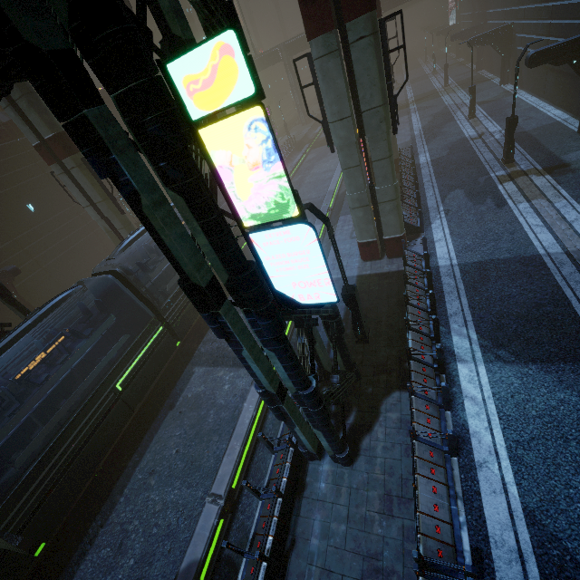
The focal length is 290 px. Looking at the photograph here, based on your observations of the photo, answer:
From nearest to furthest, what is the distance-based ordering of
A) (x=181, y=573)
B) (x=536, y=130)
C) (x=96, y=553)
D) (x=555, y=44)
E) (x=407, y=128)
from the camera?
(x=181, y=573) < (x=96, y=553) < (x=555, y=44) < (x=536, y=130) < (x=407, y=128)

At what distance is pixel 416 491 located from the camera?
639 cm

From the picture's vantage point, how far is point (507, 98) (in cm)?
2623

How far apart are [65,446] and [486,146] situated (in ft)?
92.7

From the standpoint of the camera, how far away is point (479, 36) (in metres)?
27.9

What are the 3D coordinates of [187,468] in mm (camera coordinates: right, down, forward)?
(-3785, 6587, 10672)

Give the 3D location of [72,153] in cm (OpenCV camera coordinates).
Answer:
(-1158, -725, 1541)

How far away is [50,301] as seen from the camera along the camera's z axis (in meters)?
11.0

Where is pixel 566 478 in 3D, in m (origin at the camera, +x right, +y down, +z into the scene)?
(5.99, 4.07, 6.28)

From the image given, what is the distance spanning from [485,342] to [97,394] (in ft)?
45.4

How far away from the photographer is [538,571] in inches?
215

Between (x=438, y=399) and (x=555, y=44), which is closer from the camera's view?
(x=438, y=399)

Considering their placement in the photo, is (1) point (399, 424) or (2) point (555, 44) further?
(2) point (555, 44)

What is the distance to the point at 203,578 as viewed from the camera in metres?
7.85

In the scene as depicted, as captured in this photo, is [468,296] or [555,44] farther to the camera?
[555,44]

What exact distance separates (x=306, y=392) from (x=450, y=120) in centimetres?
3118

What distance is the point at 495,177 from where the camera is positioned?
16.7m

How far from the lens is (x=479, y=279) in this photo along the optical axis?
37.1 feet

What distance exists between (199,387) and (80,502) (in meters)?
5.76

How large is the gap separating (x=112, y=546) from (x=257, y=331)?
10401mm

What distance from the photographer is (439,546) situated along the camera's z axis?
5.78 m

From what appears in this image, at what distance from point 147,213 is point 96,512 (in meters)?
12.5

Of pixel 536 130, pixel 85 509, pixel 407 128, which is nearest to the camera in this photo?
pixel 85 509
